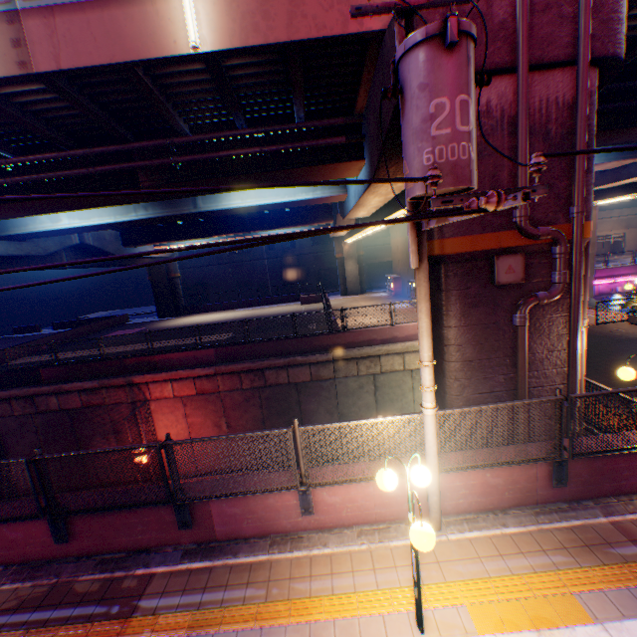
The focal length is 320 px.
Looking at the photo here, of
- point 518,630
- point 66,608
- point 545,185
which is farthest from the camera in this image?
point 66,608

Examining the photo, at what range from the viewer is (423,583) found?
191 inches

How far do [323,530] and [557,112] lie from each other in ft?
29.6

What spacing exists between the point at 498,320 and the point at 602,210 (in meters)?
58.2

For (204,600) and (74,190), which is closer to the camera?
(204,600)

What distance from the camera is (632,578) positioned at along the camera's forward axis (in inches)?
180

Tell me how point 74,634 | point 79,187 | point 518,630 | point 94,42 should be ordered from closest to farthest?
point 518,630
point 74,634
point 94,42
point 79,187

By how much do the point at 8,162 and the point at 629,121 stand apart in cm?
1912

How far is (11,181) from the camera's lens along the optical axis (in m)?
9.69

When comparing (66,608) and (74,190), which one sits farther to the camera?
(74,190)

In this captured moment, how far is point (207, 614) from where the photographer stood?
15.6 ft

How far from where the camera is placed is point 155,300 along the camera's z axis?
123 ft

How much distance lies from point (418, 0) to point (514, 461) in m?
7.08

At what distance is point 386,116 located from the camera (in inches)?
276

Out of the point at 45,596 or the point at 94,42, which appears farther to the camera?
the point at 94,42

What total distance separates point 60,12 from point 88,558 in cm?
1054

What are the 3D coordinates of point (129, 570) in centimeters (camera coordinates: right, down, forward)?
(-334, 447, 564)

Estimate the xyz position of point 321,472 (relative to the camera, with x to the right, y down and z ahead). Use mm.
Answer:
(67, 2938, 6086)

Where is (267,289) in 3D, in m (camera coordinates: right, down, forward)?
(-7.79, -4.46, 48.41)

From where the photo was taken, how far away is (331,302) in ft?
112

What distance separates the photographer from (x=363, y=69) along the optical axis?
24.8ft

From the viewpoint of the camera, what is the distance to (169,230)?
1037 inches

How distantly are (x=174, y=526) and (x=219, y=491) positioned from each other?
42.6 inches
